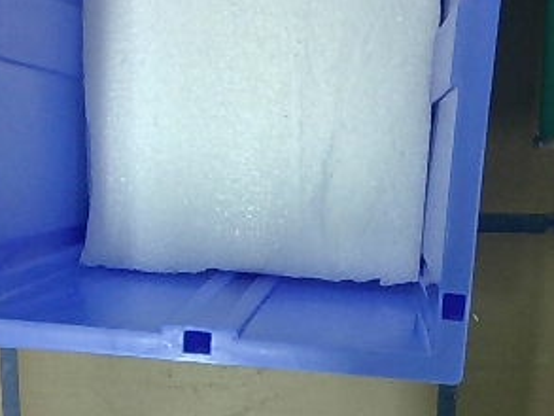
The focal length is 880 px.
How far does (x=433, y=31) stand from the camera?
16.38 inches

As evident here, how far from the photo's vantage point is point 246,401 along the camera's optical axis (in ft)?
1.56

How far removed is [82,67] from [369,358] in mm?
209

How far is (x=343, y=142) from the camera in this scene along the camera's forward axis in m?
0.42

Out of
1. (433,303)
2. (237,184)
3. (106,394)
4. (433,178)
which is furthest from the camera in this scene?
(106,394)

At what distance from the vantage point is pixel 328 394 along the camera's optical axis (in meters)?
0.47

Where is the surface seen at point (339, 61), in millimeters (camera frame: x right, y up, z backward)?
(30, 69, -422)

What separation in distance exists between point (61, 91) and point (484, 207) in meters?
0.21

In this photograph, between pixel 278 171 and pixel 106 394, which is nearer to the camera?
pixel 278 171

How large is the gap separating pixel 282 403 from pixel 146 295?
116mm

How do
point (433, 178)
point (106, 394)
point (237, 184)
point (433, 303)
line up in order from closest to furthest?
point (433, 303)
point (433, 178)
point (237, 184)
point (106, 394)

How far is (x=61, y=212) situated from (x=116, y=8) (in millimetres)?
99

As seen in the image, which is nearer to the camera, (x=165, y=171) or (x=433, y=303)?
(x=433, y=303)

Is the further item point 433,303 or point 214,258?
point 214,258

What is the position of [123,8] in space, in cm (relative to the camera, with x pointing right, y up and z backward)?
(-7.1, 9.3, -43.0)

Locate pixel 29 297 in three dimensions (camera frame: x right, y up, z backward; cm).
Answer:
(-10.3, -3.8, -37.1)

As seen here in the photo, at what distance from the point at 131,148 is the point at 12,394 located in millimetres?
162

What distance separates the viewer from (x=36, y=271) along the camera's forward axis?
39.6 cm

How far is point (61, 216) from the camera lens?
0.42m

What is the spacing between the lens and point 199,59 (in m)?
0.43

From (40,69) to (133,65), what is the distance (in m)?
0.05

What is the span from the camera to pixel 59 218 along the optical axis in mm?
418

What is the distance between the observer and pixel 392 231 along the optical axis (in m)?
0.42
